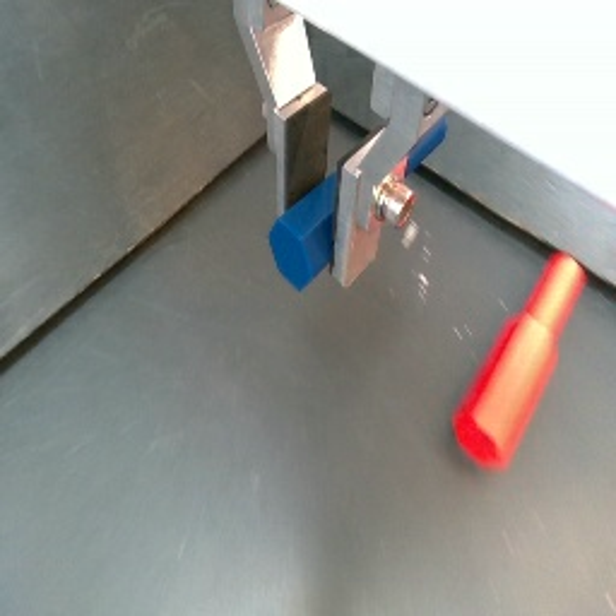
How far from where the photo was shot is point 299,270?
5.65 inches

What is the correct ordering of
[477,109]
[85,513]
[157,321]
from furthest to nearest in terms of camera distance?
1. [157,321]
2. [85,513]
3. [477,109]

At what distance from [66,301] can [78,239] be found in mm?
27

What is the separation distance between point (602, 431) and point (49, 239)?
28.7 centimetres

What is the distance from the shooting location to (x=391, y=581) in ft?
0.489

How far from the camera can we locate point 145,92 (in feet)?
0.742

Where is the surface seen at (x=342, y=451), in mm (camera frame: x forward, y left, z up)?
(173, -19, -49)

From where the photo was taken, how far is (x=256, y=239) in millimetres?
236

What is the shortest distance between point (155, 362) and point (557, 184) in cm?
23.6

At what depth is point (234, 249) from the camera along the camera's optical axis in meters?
0.232

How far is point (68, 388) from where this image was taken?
19.2cm

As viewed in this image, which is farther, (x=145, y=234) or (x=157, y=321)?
(x=145, y=234)

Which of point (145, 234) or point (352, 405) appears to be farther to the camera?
point (145, 234)

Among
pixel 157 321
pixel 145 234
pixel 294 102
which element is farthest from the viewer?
pixel 145 234

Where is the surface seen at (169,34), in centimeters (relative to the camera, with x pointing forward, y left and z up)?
(23.3, 8.2, 12.9)

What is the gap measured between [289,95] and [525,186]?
0.538 feet

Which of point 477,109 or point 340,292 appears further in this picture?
point 340,292

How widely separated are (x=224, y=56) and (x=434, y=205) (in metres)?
0.159

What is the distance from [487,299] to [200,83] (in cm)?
20.4

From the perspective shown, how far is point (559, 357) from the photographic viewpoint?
19.2cm

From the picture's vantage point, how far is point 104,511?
0.164 meters

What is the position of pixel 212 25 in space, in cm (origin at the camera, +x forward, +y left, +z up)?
(24.8, 5.8, 14.2)

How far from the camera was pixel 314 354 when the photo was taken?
0.646 feet
